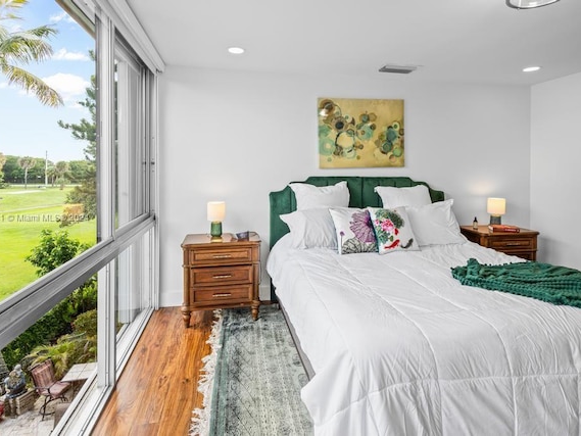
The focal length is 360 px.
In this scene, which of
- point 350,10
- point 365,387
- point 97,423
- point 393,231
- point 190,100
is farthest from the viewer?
point 190,100

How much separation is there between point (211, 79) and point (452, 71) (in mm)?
2433

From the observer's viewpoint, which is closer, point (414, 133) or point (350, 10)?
point (350, 10)

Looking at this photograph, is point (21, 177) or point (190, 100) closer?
point (21, 177)

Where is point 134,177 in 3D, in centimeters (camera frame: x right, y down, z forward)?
(-133, -35, 307)

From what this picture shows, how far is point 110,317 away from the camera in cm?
217

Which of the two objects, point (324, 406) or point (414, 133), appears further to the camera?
point (414, 133)

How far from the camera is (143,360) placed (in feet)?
8.43

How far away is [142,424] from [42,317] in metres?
0.86

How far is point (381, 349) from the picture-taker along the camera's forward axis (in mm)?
1397

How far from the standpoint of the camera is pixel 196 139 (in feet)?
11.9

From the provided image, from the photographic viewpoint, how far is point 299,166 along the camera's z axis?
12.6ft

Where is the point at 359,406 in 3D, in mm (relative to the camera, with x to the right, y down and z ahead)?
(251, 684, 1321)

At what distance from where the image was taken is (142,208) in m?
3.34

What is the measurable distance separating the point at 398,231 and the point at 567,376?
1.64 m

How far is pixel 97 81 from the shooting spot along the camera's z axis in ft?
6.90

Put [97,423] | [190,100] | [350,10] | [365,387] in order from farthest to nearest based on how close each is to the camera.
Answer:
[190,100] → [350,10] → [97,423] → [365,387]

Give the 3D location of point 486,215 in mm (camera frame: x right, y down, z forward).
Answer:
(2323, -24, 4364)

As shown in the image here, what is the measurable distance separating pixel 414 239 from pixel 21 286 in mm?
2689

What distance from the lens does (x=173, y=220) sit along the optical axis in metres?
3.64

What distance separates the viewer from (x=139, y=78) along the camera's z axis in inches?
127

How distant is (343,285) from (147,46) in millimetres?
2366

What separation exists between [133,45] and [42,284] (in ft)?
6.47
